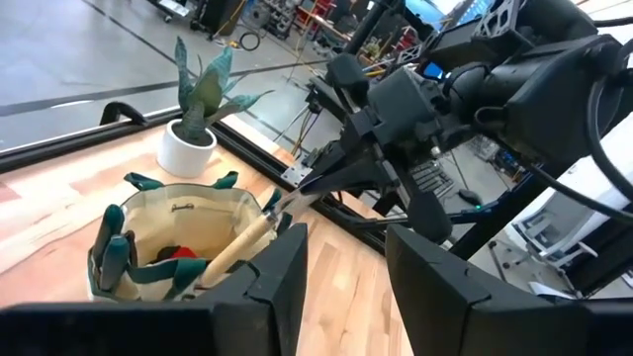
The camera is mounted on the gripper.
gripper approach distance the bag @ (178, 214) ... 27.1 centimetres
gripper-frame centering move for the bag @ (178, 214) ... left: 19.0 centimetres; down: 12.3 centimetres
